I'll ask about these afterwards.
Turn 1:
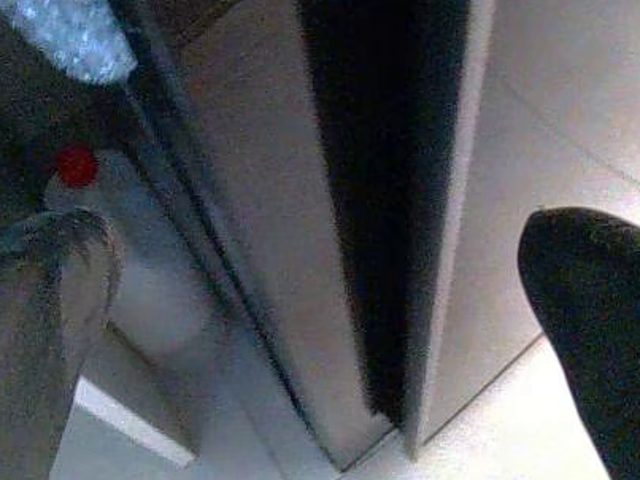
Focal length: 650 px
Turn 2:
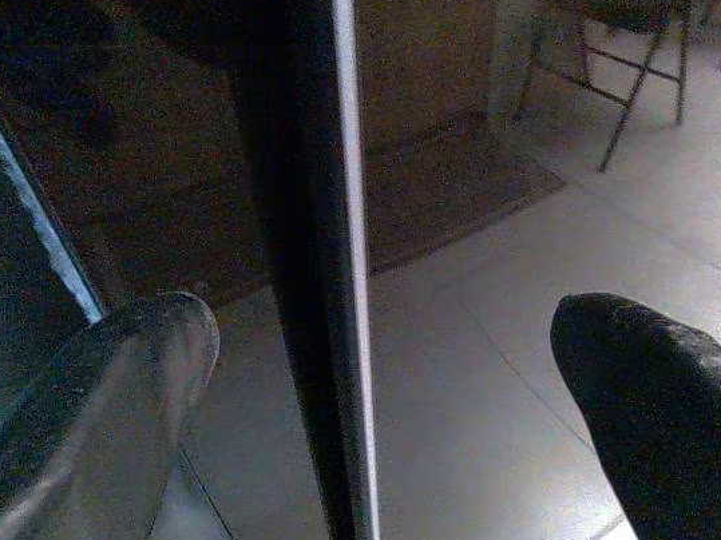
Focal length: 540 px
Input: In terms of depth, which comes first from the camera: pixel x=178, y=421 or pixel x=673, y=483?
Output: pixel x=673, y=483
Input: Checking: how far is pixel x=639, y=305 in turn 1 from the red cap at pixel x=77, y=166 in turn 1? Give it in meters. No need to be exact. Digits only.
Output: 0.54
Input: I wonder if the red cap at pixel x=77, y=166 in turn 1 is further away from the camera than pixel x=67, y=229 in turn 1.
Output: Yes.
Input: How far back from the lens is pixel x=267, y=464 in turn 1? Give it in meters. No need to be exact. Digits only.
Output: 0.77
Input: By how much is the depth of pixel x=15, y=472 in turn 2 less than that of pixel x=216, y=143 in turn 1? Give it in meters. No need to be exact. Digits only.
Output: 0.14
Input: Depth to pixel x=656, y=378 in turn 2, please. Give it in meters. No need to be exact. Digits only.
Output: 0.07
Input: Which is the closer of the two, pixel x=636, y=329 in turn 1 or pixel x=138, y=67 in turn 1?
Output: pixel x=636, y=329 in turn 1
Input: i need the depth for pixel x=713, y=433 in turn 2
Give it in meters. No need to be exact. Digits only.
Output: 0.06
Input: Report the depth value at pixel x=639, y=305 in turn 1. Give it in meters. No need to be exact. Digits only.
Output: 0.08
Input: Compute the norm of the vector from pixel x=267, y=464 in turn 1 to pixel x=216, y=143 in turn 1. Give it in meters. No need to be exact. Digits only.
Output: 0.64
